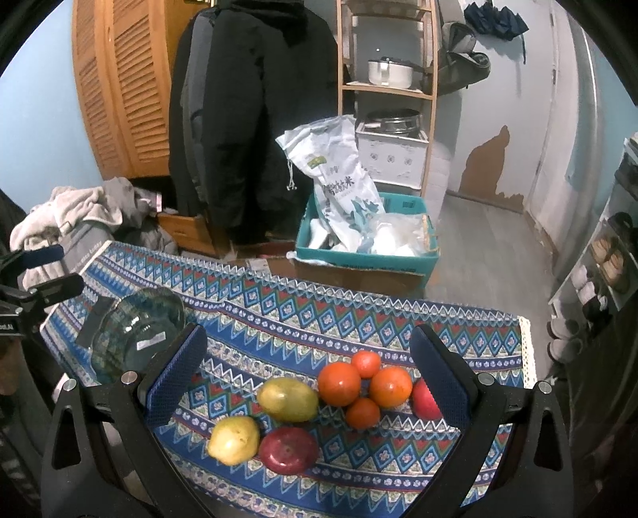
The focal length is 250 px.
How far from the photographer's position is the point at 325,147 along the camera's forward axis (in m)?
0.58

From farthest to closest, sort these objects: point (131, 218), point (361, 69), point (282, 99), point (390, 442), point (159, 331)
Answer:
point (131, 218)
point (361, 69)
point (282, 99)
point (159, 331)
point (390, 442)

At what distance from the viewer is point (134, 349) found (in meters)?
0.38

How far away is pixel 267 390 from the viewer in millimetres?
280

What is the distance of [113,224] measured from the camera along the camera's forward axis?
64.0cm

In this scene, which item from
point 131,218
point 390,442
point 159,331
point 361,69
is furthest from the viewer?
point 131,218

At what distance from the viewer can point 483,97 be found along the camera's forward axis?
93.1 centimetres

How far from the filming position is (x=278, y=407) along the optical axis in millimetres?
268

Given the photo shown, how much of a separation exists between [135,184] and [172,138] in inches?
21.87

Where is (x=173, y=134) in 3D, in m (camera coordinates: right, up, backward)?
(-0.425, 0.388, -0.617)

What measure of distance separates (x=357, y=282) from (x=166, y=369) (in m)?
0.57

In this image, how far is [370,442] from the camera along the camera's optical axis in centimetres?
26.8

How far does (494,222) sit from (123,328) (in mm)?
1805

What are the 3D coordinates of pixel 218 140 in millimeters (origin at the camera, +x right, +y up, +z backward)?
(-229, 296, -543)

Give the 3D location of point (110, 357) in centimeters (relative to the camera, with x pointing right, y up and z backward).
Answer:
(-41.4, -20.8, -35.7)

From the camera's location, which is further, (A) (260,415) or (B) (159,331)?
(B) (159,331)

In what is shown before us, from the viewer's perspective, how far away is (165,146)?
2.394 ft

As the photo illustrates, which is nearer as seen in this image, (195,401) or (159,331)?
(195,401)

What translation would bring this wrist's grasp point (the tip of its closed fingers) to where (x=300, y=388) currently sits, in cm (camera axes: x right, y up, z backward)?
(-1.2, -13.1, -15.5)

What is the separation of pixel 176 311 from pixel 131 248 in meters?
0.33

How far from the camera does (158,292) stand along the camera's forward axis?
0.44 m

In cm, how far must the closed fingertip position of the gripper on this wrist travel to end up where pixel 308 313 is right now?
30.5

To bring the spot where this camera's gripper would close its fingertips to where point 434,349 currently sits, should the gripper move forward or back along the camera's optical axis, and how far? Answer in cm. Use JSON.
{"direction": "back", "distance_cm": 4.6}

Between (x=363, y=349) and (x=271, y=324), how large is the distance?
0.16 m

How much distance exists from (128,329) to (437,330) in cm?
61.2

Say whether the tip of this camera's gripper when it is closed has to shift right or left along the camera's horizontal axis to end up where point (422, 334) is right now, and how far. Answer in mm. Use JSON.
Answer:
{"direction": "right", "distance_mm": 49}

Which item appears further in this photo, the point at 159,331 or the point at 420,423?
the point at 159,331
